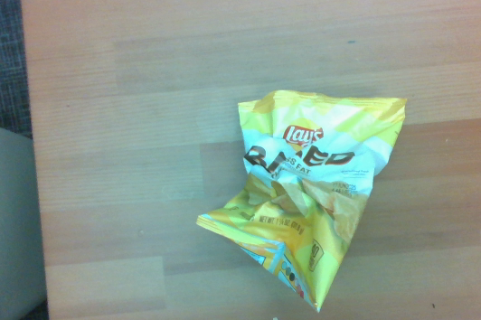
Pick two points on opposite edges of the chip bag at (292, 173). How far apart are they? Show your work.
Real size ≈ 9.1 cm
Endpoints: (245, 152), (364, 206)
Size in the image = √((364 − 245)² + (206 − 152)²) = 131 px
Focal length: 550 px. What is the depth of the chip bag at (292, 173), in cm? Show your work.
Depth = focal length × real size ÷ size in the image = 550 × 9.1 ÷ 131 = 38.2 cm
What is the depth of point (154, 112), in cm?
41.9
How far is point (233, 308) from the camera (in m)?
0.427
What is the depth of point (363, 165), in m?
0.386
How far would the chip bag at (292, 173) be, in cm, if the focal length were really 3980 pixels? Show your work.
Depth = focal length × real size ÷ size in the image = 3980 × 9.1 ÷ 131 = 276.5 cm
